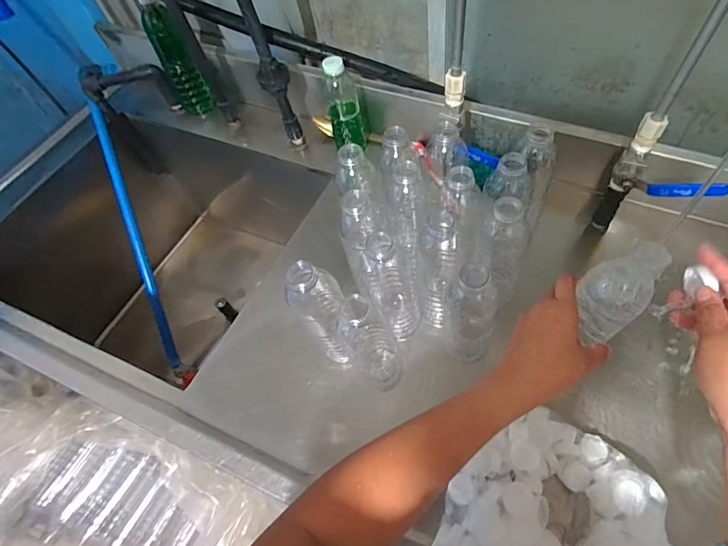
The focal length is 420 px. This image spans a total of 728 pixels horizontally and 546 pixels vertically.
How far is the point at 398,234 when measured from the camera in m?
0.558

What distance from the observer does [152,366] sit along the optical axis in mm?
1000

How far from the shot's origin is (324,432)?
0.547 metres

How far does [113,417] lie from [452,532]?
0.675 m

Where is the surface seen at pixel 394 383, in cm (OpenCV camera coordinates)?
(4.5, 15.1, 56.5)

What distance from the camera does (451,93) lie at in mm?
552

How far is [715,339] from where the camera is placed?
297mm

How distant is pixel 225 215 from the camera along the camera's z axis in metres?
1.232

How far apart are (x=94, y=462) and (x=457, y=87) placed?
39.48 inches

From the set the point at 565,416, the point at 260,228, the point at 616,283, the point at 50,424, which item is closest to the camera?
the point at 616,283

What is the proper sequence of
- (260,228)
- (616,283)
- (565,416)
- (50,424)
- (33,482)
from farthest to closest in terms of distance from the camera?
(260,228) > (33,482) > (50,424) > (565,416) > (616,283)

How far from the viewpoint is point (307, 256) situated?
1.006 m

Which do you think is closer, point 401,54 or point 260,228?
point 401,54

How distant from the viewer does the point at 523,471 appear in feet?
1.496

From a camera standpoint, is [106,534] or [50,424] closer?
[50,424]

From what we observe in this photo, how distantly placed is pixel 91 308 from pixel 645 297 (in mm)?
1293

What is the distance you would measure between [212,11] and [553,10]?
53.7 cm

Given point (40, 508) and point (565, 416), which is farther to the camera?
point (40, 508)

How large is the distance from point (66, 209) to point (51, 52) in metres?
0.352

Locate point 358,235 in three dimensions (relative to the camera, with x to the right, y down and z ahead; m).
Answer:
(-0.003, -0.043, 0.491)

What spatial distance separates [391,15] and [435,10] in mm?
136

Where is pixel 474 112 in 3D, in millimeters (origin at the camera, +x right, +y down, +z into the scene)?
(183, -259, 665)

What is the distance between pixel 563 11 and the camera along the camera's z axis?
585mm
